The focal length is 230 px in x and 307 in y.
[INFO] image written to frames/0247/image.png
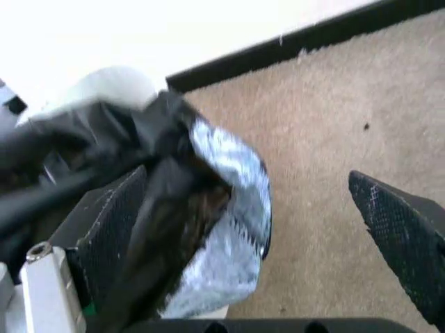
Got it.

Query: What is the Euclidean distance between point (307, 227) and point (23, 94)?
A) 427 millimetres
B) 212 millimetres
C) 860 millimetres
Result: C) 860 millimetres
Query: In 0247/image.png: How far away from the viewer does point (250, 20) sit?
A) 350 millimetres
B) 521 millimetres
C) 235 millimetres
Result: B) 521 millimetres
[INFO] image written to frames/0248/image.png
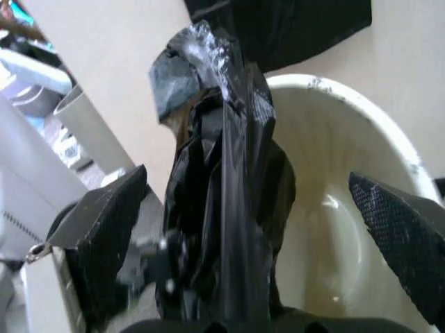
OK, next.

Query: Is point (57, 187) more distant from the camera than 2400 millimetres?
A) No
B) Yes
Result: A) No
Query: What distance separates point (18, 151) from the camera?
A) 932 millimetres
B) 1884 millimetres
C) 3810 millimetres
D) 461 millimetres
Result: A) 932 millimetres
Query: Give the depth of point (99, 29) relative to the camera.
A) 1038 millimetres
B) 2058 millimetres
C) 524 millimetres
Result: C) 524 millimetres
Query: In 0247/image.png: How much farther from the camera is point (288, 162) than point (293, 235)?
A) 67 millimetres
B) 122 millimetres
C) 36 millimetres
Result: A) 67 millimetres
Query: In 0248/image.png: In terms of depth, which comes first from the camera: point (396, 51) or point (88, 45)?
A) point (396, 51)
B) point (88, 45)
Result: A) point (396, 51)
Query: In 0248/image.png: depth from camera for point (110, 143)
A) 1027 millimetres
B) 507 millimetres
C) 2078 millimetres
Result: A) 1027 millimetres
